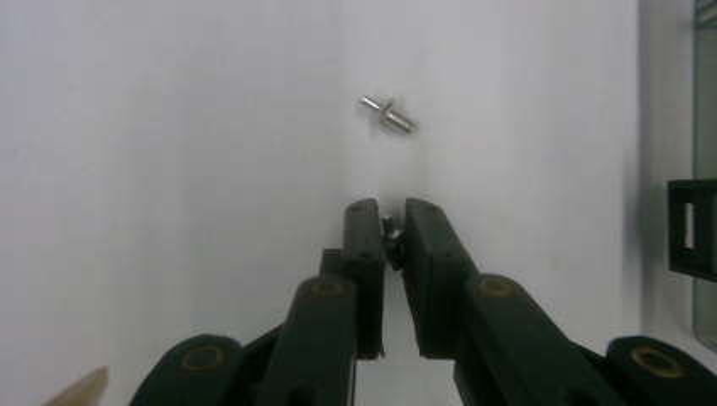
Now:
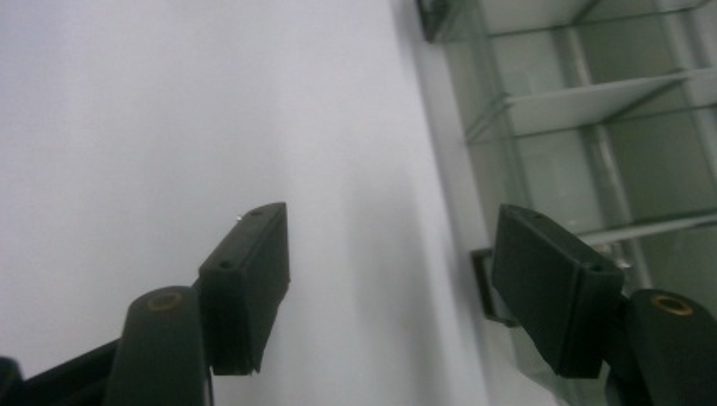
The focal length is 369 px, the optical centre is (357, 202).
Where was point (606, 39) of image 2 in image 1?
out of view
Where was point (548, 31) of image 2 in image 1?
out of view
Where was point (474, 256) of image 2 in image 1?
[673, 188]
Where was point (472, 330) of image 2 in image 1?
[639, 279]
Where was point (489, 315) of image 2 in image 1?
[681, 266]
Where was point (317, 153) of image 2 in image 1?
[475, 22]
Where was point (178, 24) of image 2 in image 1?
out of view
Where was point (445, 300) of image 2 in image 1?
[612, 239]
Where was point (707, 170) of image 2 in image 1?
out of view
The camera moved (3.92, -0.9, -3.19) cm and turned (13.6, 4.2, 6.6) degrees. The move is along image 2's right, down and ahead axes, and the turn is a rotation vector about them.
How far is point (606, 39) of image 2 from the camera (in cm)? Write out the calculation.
Same point in image 1: out of view, so can't triangulate
Estimated depth: about 15.5 cm
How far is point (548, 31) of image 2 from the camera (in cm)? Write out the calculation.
Same point in image 1: out of view, so can't triangulate
Estimated depth: about 16.7 cm
